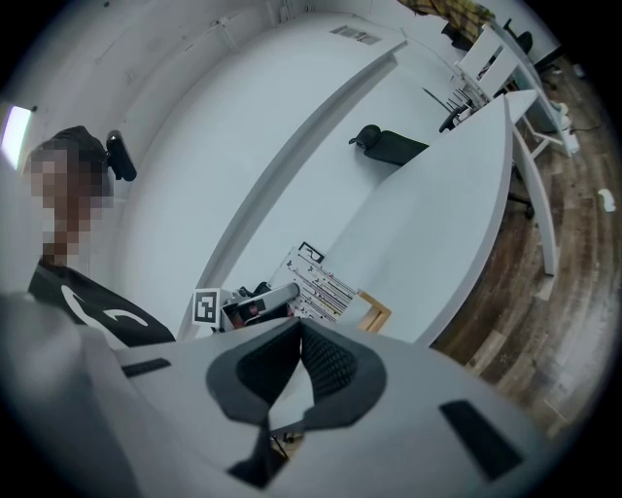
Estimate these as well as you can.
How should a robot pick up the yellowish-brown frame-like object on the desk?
It should grip one edge of it gently and lift it slowly, without knocking the items beside it.
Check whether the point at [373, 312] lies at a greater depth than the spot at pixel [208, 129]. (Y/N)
N.
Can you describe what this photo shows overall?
This is a fisheye view of a room with white walls, a long pale desk and a wood-look floor, with dark gripper fingers in the foreground. A person in dark clothing is at the left, and a cluster of small items sits on the desk near the middle. More furniture is visible toward the upper right.
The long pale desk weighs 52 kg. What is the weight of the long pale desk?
The long pale desk weighs 52 kg.
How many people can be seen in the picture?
There is one person visible, on the left side.
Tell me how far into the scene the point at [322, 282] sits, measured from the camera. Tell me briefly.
24.7 cm or so.
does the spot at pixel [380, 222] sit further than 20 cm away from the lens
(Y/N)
Y.
